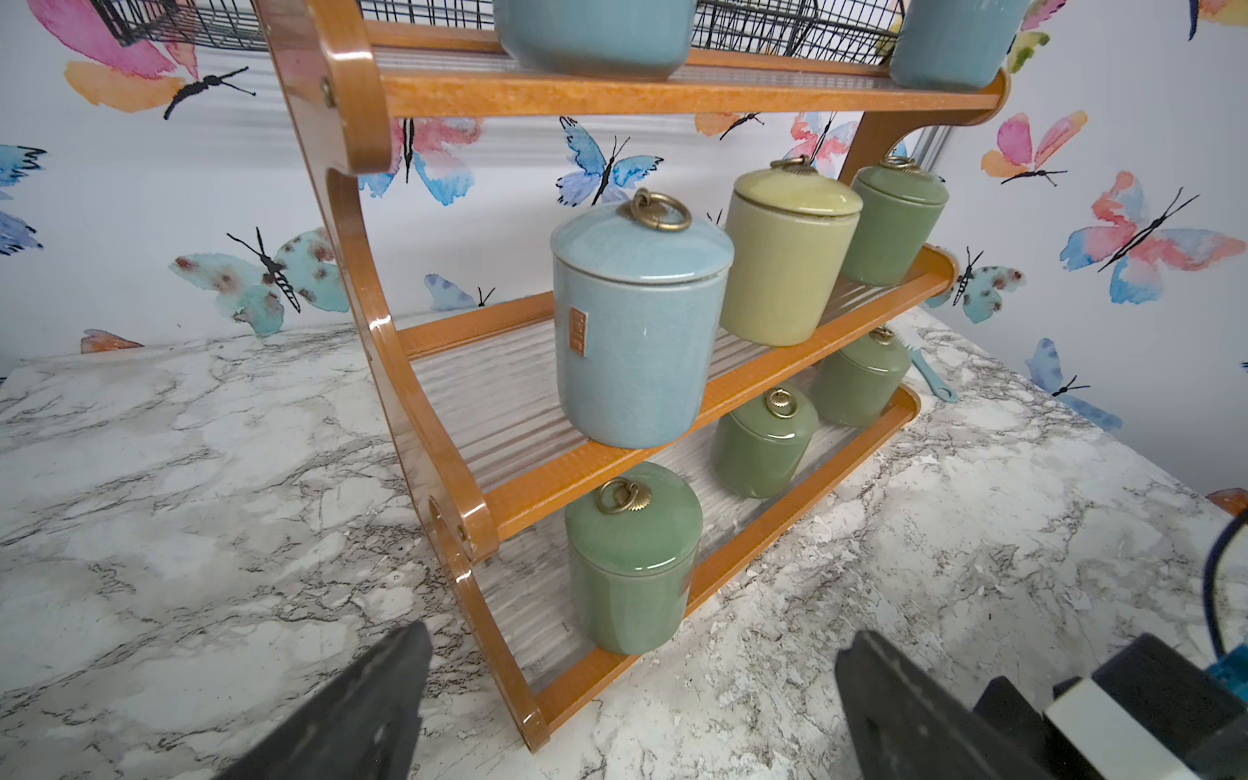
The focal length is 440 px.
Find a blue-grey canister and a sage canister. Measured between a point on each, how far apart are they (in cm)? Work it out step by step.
Blue-grey canister: at (643, 261), depth ≈ 16.2 cm
Sage canister: at (634, 526), depth ≈ 23.7 cm
Offset in the image plane ≈ 11.3 cm
Depth offset = 23.7 - 16.2 = 7.5 cm
Straight-line distance = sqrt(offset in the image plane^2 + depth offset^2) = sqrt(11.3^2 + 7.5^2) = 13.6 cm
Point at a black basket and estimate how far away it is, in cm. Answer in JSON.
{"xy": [192, 25], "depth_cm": 32.1}
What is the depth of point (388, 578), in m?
0.31
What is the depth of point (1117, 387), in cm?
58.9
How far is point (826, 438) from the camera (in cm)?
47.1
